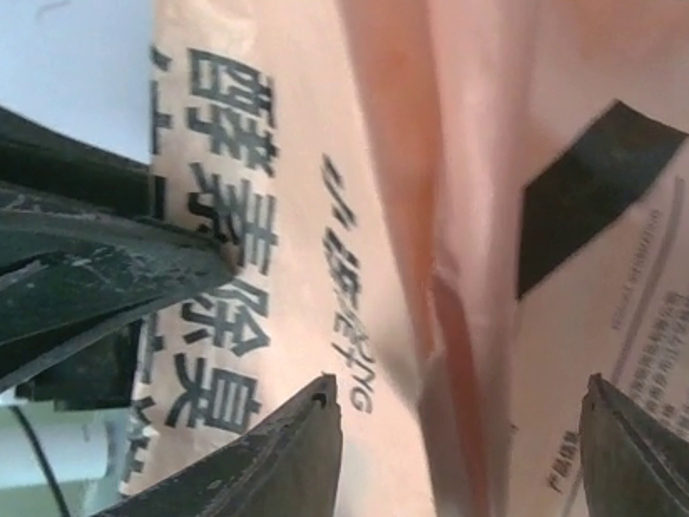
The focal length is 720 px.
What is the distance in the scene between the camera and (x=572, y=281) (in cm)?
15.8

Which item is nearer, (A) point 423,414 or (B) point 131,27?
(A) point 423,414

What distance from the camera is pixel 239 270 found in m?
0.178

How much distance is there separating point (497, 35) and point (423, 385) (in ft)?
0.214

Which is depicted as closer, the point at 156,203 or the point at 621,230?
the point at 621,230

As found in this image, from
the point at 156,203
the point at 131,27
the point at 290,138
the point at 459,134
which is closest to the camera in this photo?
the point at 459,134

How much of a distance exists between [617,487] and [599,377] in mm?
41

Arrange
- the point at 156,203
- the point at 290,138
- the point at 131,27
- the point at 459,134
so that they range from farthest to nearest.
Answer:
the point at 131,27
the point at 156,203
the point at 290,138
the point at 459,134

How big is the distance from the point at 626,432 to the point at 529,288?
0.188ft

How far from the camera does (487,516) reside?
0.144m

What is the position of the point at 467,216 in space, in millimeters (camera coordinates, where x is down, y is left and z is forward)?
(-8, -23, 134)

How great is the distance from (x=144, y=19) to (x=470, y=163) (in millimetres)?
712

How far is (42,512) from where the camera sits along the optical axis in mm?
975

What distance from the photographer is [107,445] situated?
0.940m

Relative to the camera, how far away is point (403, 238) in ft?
0.449

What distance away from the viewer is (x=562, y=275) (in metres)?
0.158

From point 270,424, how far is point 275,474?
0.021m

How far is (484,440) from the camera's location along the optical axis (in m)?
0.139

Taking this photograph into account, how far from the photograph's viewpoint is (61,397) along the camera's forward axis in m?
0.532

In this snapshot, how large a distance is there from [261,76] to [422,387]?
0.229 ft

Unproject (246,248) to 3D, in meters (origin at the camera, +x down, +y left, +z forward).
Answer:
(-0.002, 0.022, 0.175)

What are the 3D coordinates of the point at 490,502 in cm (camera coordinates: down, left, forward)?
(5.0, -3.0, 14.3)
